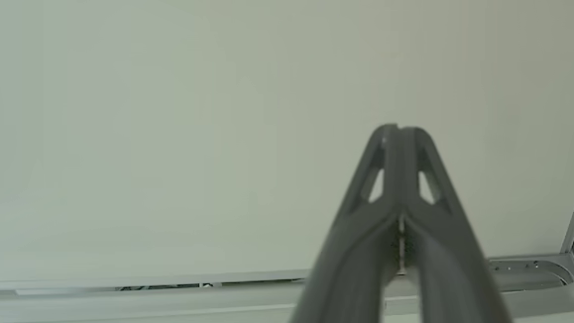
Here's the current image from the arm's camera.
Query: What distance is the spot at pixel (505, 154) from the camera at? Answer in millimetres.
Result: 762 mm.
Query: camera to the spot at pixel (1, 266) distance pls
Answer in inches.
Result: 38.6 in.
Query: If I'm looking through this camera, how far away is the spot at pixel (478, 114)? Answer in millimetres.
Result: 719 mm.
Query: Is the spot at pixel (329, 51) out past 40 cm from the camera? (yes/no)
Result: Yes.
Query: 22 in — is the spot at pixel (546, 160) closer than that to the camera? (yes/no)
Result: No.
